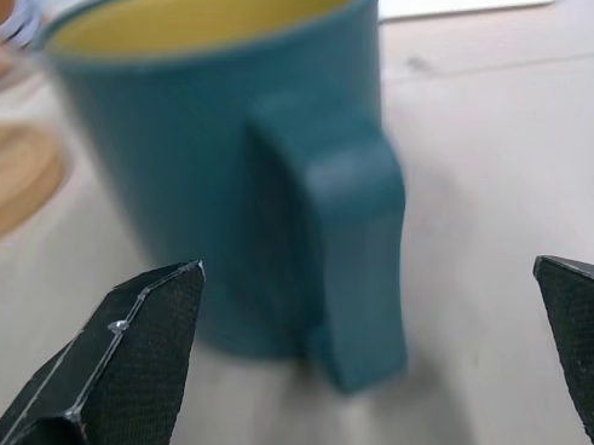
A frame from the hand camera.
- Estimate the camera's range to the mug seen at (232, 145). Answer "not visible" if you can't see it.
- 3.7 in.
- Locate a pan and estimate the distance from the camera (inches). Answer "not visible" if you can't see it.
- not visible
